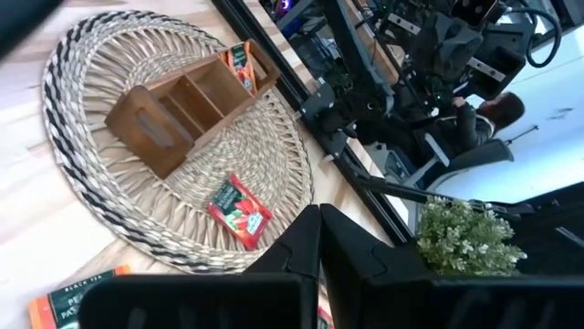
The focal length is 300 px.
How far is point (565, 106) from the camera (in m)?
3.287
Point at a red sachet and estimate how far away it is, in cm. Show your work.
Position in the image: (235, 208)
Endpoints: (218, 190), (261, 231)
Apparent size = sqrt((261 - 218)^2 + (231 - 190)^2) = 59 px
True size ≈ 7.2 cm
Distance from the camera = focal length * true size / apparent size = 300 * 7.2 / 59 = 36.6 cm
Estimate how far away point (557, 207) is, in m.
0.514
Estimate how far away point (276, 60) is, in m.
0.602
